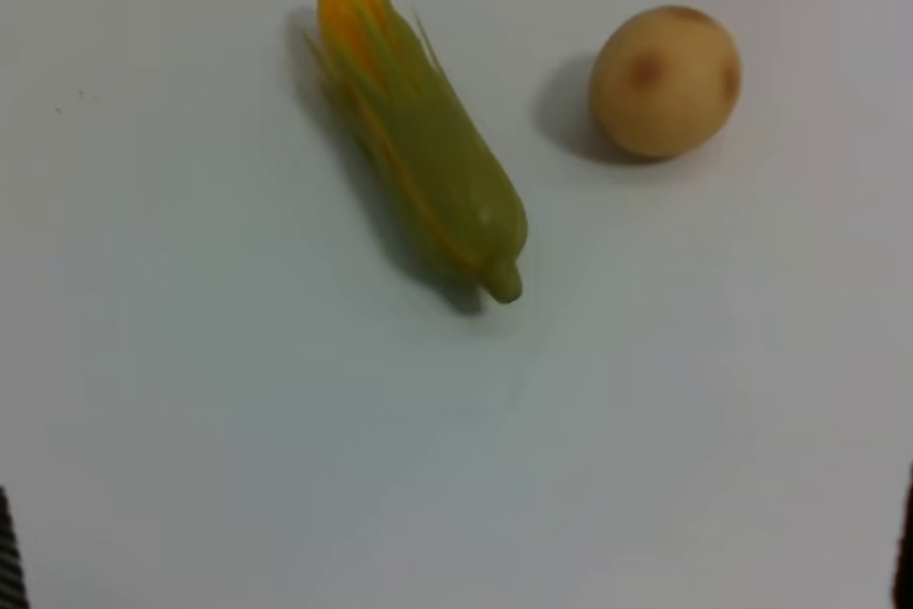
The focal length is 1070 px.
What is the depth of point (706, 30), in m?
0.456
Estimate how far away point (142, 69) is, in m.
0.527
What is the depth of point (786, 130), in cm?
49.7
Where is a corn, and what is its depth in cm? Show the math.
Pixel: (421, 142)
Opposite edges: (372, 166), (465, 112)
Span in pixels = √((465 − 372)² + (166 − 112)²) = 108 px
Physical span ≈ 4.7 cm
Distance from the camera = focal length × physical span / span in pixels = 1070 × 4.7 / 108 = 46.6 cm
